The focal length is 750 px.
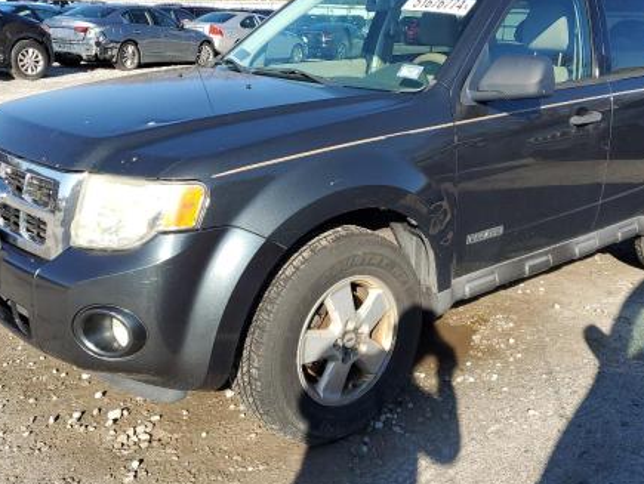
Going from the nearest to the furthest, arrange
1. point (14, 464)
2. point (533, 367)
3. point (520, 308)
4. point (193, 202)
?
point (193, 202)
point (14, 464)
point (533, 367)
point (520, 308)

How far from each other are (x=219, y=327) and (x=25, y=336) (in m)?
0.75

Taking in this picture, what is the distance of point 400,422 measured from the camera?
129 inches

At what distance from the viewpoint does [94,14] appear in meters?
17.2

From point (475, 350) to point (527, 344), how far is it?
0.30 meters

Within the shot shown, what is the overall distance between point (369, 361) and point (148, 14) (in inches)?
660

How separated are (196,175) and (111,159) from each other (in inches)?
11.9

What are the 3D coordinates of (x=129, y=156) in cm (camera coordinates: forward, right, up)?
(259, -65, 29)

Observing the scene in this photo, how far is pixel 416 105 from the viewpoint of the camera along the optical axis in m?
3.12

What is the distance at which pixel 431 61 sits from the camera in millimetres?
3348

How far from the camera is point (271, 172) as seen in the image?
8.79 feet

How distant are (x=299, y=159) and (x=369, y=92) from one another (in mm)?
670

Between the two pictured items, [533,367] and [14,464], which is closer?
[14,464]

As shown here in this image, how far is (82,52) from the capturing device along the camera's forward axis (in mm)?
16725

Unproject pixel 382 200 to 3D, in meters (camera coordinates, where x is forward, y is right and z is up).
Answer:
(2.97, 0.24, 0.16)

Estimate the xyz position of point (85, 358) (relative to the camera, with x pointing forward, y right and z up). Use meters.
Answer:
(2.70, -0.82, -0.40)

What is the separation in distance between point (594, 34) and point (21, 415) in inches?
132

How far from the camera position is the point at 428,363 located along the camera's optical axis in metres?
3.77

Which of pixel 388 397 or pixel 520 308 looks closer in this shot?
pixel 388 397

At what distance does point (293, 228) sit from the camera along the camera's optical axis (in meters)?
2.71

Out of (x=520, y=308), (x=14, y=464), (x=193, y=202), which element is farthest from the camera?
(x=520, y=308)

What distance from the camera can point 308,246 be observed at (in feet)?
9.38

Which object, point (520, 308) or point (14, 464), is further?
point (520, 308)
